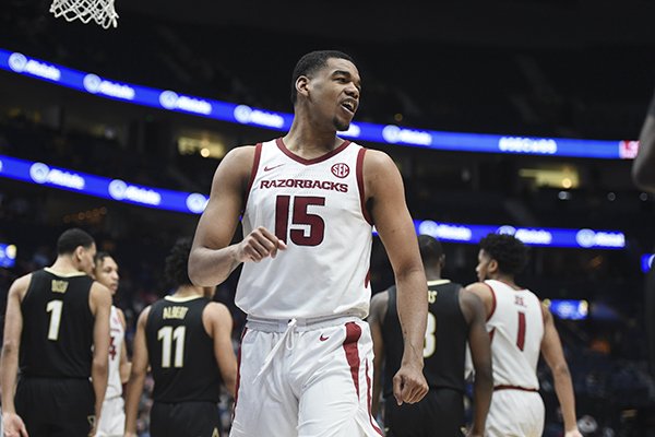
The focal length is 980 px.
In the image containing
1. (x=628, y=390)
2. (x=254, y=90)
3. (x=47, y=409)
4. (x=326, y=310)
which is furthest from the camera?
(x=254, y=90)

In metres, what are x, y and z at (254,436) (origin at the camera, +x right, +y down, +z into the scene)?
(-0.27, 0.81, 3.67)

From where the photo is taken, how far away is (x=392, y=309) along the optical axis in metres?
6.27

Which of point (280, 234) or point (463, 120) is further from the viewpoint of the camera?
point (463, 120)

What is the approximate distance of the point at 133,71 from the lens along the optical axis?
92.5ft

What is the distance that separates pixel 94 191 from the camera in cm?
2527

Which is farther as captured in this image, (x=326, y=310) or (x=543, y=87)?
(x=543, y=87)

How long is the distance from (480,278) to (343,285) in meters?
3.41

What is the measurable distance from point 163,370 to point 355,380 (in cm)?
308

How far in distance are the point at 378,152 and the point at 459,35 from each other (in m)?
32.5

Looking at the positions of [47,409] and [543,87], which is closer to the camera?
[47,409]

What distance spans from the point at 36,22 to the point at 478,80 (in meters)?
16.0

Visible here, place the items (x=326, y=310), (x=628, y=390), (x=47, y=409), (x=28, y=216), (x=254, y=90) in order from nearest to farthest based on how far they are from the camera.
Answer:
(x=326, y=310) → (x=47, y=409) → (x=628, y=390) → (x=28, y=216) → (x=254, y=90)

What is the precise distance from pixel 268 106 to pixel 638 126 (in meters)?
13.1

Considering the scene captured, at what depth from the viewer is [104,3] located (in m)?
4.92

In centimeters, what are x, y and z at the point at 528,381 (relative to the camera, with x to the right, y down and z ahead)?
(135, 109, 657)

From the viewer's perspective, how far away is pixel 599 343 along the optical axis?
1131 inches

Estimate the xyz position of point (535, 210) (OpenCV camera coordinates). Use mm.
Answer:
(6743, -265, 31828)

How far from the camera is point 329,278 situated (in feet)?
12.3

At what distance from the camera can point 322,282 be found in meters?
3.75

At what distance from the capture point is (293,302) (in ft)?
12.3

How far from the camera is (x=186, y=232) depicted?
29938mm

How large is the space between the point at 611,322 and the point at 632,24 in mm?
11860
